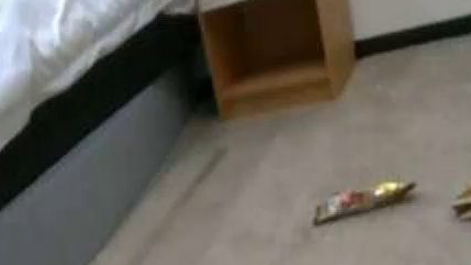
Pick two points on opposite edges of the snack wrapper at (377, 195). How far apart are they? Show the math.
Actual size ~ 19.7 cm
Edges: (316, 212), (415, 185)
Size in pixels = sqrt((415 - 316)**2 + (212 - 185)**2) = 103 px
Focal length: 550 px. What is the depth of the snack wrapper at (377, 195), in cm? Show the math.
Distance = focal length * actual size / size in pixels = 550 * 19.7 / 103 = 105.2 cm
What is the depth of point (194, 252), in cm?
114.0
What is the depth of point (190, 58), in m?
1.809
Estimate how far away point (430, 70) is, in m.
1.559
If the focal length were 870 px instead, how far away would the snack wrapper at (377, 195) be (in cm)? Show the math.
Distance = focal length * actual size / size in pixels = 870 * 19.7 / 103 = 166.4 cm
